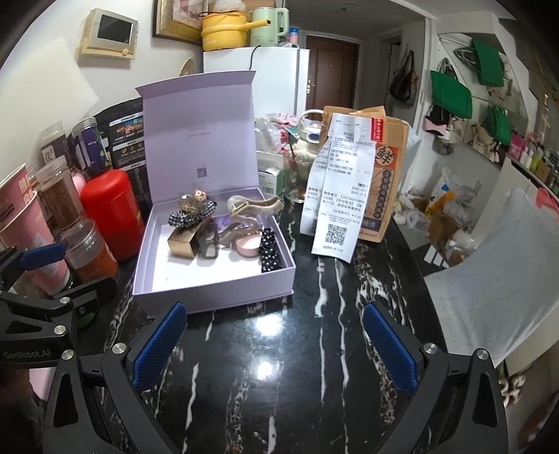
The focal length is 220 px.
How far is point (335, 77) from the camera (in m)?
2.795
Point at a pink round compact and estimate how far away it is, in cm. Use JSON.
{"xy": [247, 246], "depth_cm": 34.6}
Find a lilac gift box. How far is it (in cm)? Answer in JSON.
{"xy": [198, 120], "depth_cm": 34.8}
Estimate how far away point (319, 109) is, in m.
3.178
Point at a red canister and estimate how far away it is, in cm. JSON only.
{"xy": [107, 197], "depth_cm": 25.8}
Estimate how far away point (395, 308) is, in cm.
28.6
